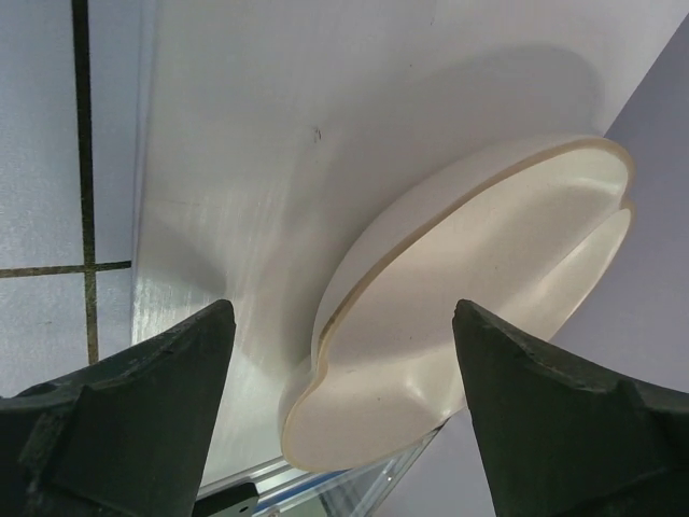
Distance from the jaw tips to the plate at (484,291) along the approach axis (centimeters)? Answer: 3.7 cm.
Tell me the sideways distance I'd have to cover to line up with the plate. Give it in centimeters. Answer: Right: 7.0 cm.
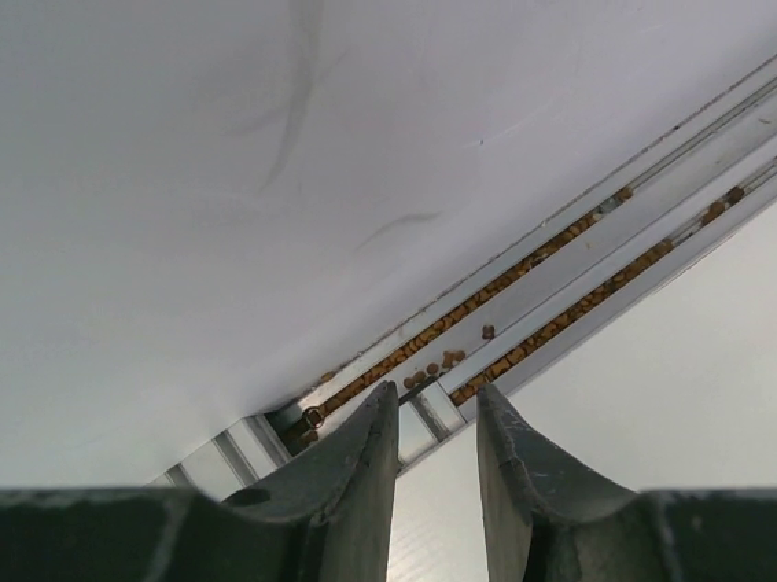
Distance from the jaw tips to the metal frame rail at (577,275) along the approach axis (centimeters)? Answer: 15.2 cm.
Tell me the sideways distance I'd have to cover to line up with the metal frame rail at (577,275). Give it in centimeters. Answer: Right: 8.4 cm.
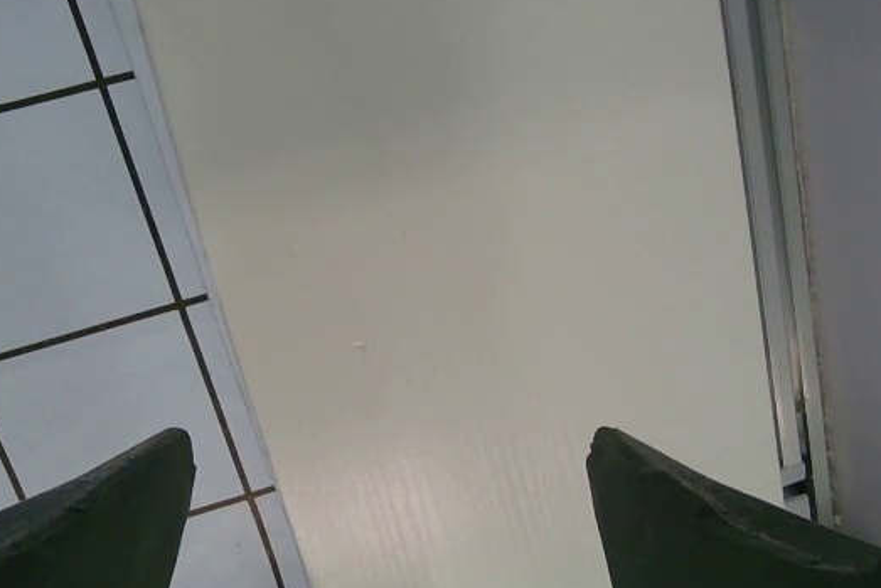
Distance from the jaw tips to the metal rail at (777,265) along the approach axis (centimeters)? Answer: 14.0 cm.
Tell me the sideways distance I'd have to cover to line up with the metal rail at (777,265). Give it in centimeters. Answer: Right: 17.5 cm.
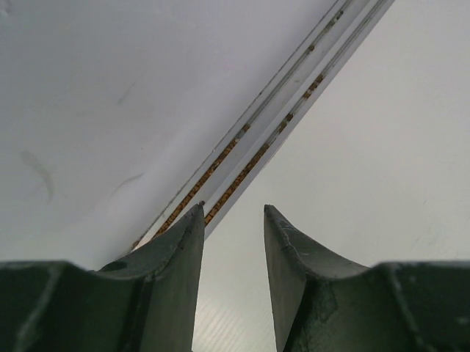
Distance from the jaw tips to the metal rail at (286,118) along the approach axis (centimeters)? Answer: 22.1 cm.
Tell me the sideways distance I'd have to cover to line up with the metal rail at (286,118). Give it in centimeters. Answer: Right: 6.9 cm.
